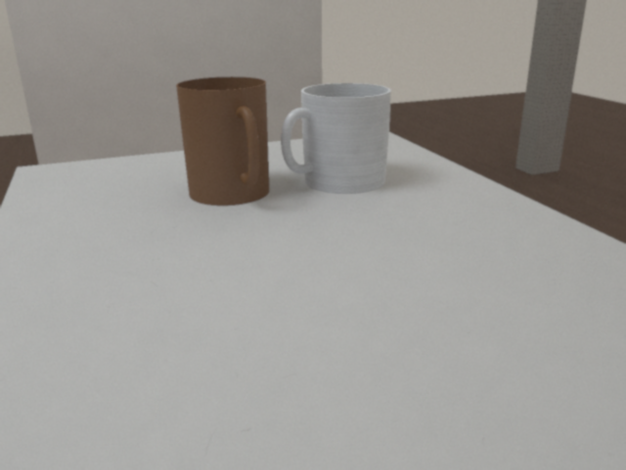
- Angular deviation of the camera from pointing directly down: 67 degrees
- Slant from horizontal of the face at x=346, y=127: 89 degrees
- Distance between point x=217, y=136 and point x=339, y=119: 12.1 centimetres
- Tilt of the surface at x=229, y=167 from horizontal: 89 degrees
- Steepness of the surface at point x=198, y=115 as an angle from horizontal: 89 degrees
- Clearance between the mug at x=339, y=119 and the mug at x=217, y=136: 1.4 centimetres
